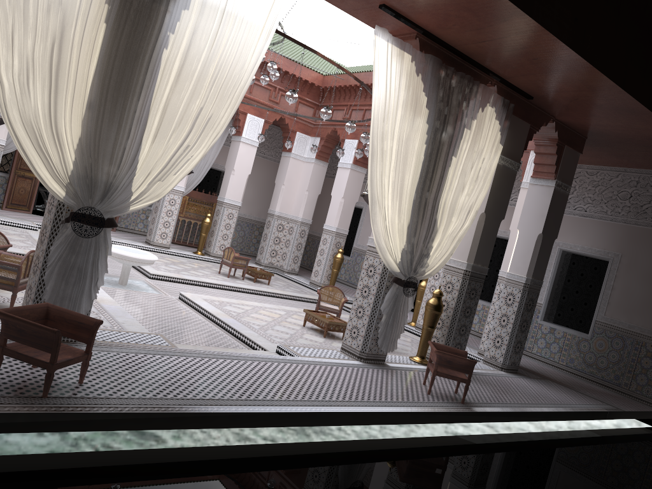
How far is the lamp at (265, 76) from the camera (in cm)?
476.9
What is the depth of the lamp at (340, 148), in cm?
536.1
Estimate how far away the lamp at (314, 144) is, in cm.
562.3
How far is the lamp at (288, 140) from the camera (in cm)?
576.6
